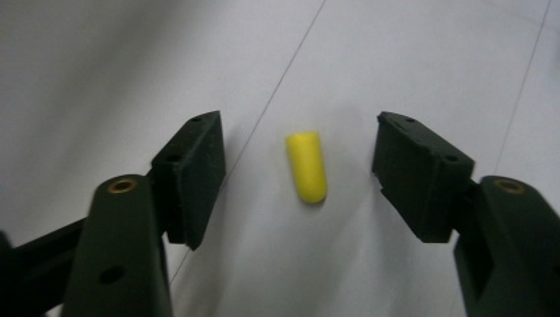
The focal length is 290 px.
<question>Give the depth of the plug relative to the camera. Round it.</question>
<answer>10 centimetres</answer>
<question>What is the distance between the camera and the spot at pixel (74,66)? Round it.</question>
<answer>12 centimetres</answer>
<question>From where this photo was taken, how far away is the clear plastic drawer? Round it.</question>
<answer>I don't see the clear plastic drawer anywhere in the frame.</answer>
